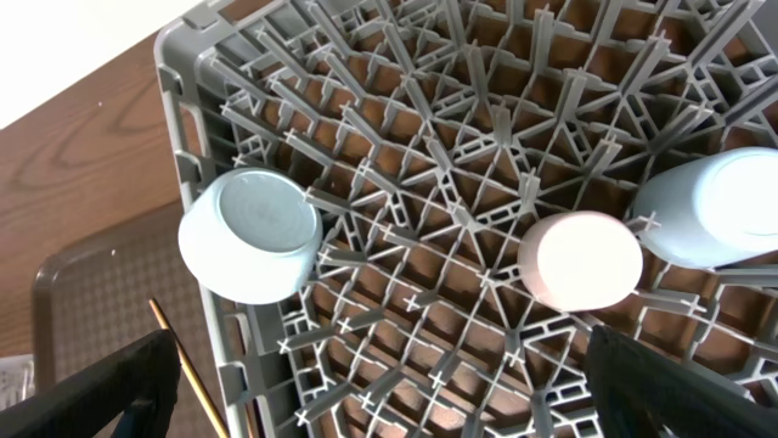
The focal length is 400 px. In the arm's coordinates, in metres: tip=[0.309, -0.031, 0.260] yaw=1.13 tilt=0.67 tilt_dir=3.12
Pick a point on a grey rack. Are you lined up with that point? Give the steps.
Grey rack: pixel (463, 117)
Where the gripper would land if it went straight down: (479, 308)
Gap right in the image ≈ -0.007 m
Gap up in the image ≈ 0.175 m
Image right, in the arm's axes = (cos(yaw), sin(yaw)) = (cos(1.13), sin(1.13)) = (0.427, 0.904)
Image up, in the arm's axes = (-sin(yaw), cos(yaw)) = (-0.904, 0.427)
Move = gap right · image right + gap up · image up = -0.007 · (0.427, 0.904) + 0.175 · (-0.904, 0.427) = (-0.161, 0.068) m
Goal = tip + move = (0.309, -0.031) + (-0.161, 0.068) = (0.148, 0.037) m
Length of the move = √((-0.161)² + 0.068²) = 0.175 m
Lined up (within 0.02 m)? 0.175 ≥ 0.02, so no
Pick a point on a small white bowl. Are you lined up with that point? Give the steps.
Small white bowl: pixel (249, 230)
Where the gripper would land if it went straight down: (479, 308)
Gap right in the image ≈ -0.156 m
Gap up in the image ≈ 0.058 m
Image right, in the arm's axes = (cos(yaw), sin(yaw)) = (cos(1.13), sin(1.13)) = (0.427, 0.904)
Image up, in the arm's axes = (-sin(yaw), cos(yaw)) = (-0.904, 0.427)
Move = gap right · image right + gap up · image up = -0.156 · (0.427, 0.904) + 0.058 · (-0.904, 0.427) = (-0.119, -0.116) m
Goal = tip + move = (0.309, -0.031) + (-0.119, -0.116) = (0.190, -0.147) m
Length of the move = √((-0.119)² + (-0.116)²) = 0.166 m
Lined up (within 0.02 m)? 0.166 ≥ 0.02, so no
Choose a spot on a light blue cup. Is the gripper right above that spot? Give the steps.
Light blue cup: pixel (711, 198)
Where the gripper would land if it went straight down: (479, 308)
Gap right in the image ≈ 0.137 m
Gap up in the image ≈ 0.066 m
Image right, in the arm's axes = (cos(yaw), sin(yaw)) = (cos(1.13), sin(1.13)) = (0.427, 0.904)
Image up, in the arm's axes = (-sin(yaw), cos(yaw)) = (-0.904, 0.427)
Move = gap right · image right + gap up · image up = 0.137 · (0.427, 0.904) + 0.066 · (-0.904, 0.427) = (-0.001, 0.152) m
Goal = tip + move = (0.309, -0.031) + (-0.001, 0.152) = (0.308, 0.121) m
Length of the move = √((-0.001)² + 0.152²) = 0.152 m
Lined up (within 0.02 m)? 0.152 ≥ 0.02, so no
